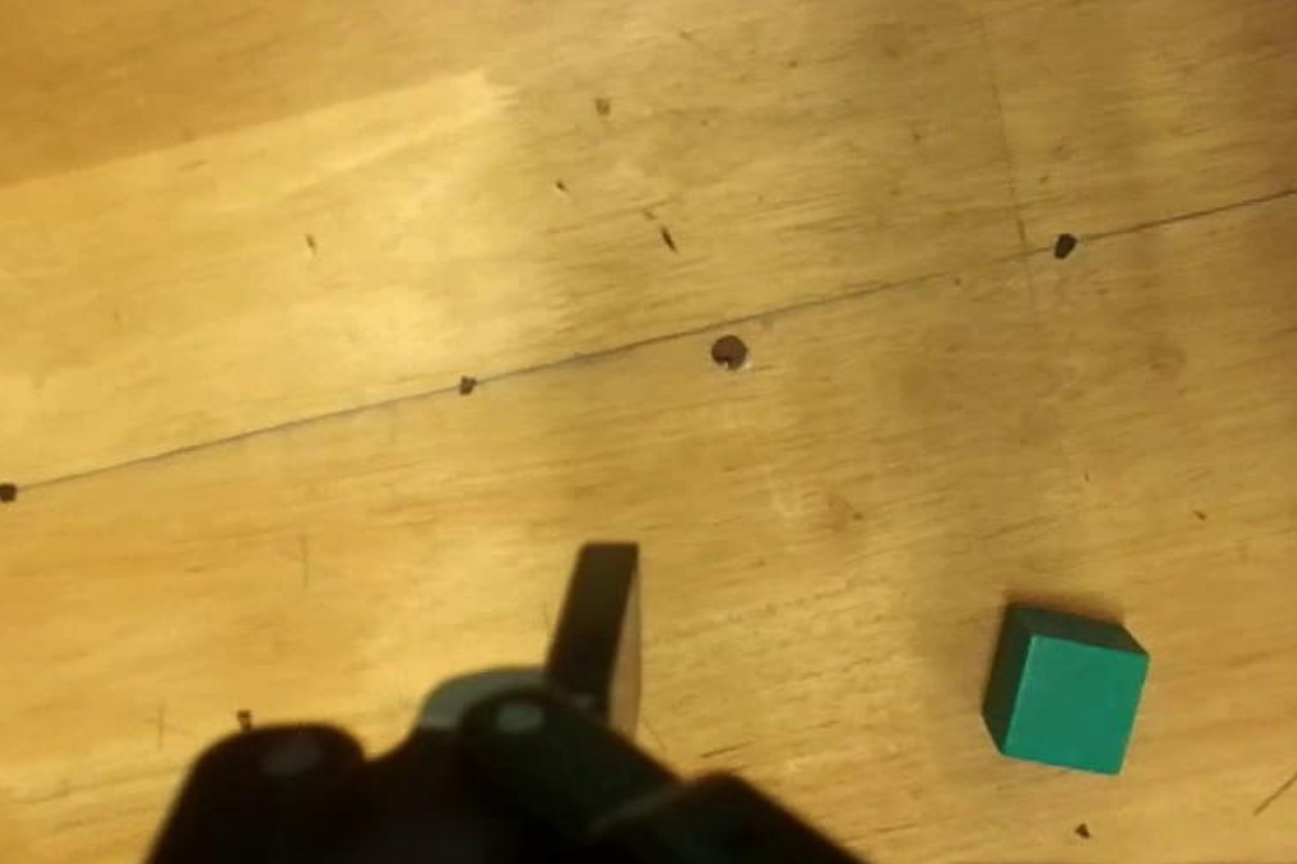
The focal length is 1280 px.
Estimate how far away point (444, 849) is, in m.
0.112
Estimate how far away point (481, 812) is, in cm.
10.9
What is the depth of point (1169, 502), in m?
0.342
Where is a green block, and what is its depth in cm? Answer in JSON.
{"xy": [1069, 664], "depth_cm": 32.5}
